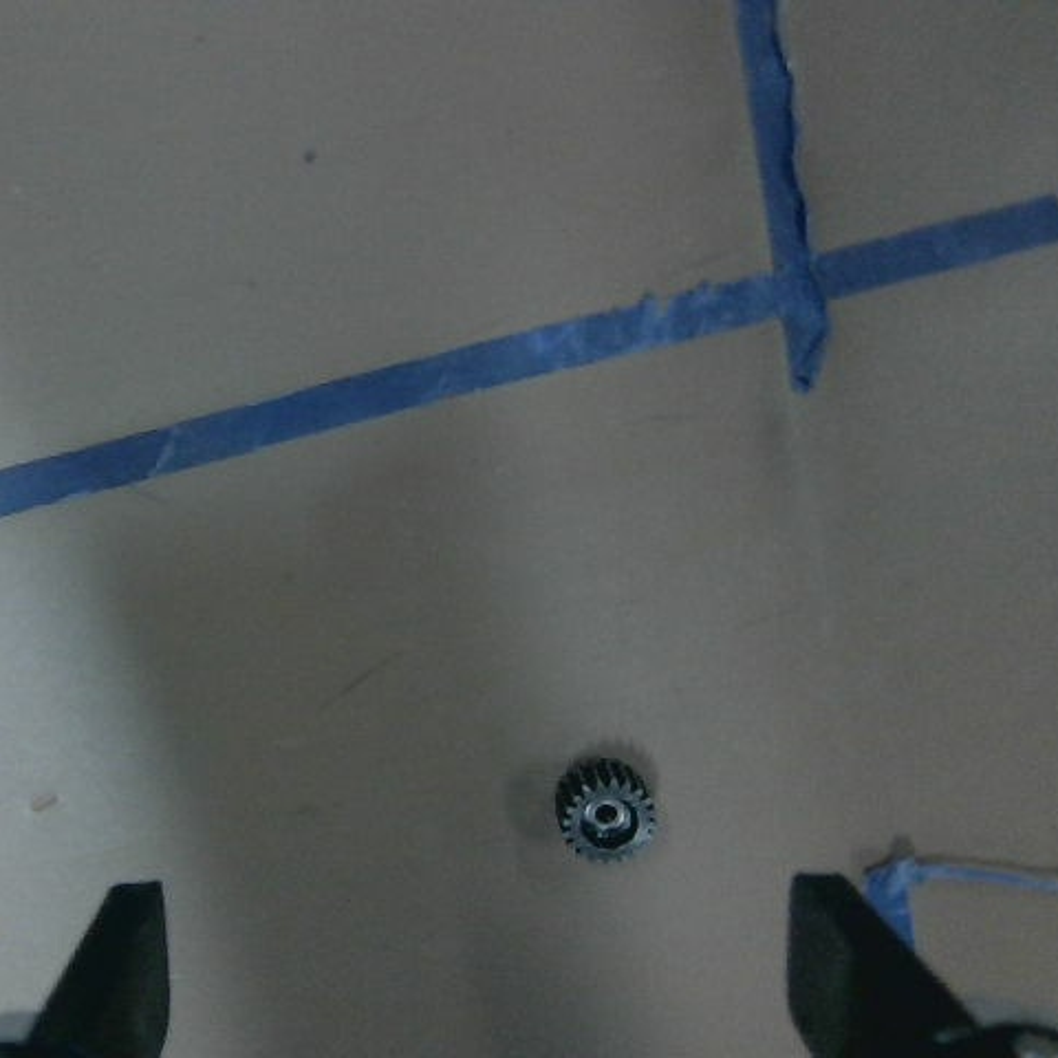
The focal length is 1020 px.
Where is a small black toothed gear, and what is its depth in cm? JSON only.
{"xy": [602, 799], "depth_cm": 23.5}
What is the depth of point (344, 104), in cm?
20.6
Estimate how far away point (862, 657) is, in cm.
23.4
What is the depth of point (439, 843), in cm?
24.5
